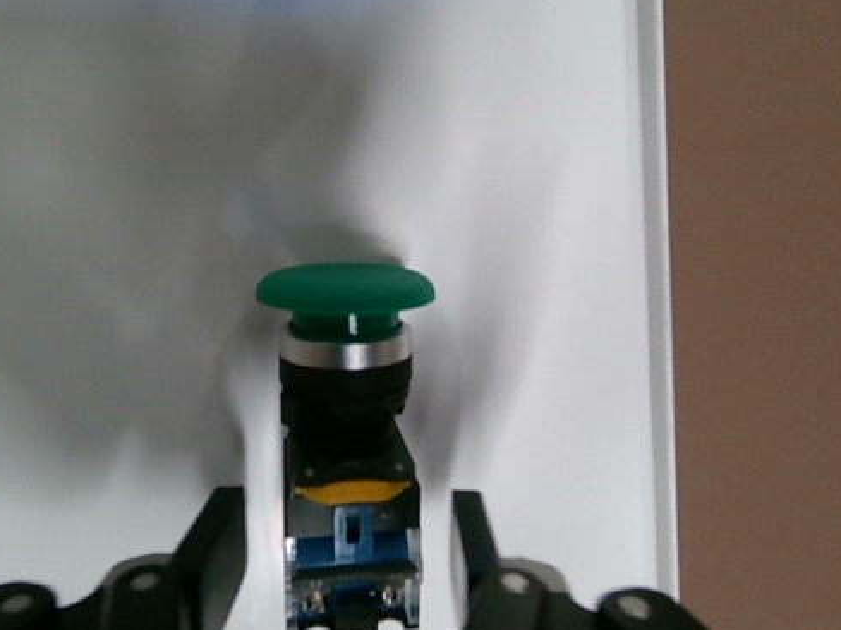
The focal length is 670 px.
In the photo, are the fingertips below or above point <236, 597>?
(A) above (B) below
(A)
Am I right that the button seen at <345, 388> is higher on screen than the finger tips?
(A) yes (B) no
(A)
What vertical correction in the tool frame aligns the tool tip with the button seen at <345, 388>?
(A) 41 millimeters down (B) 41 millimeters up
(B)
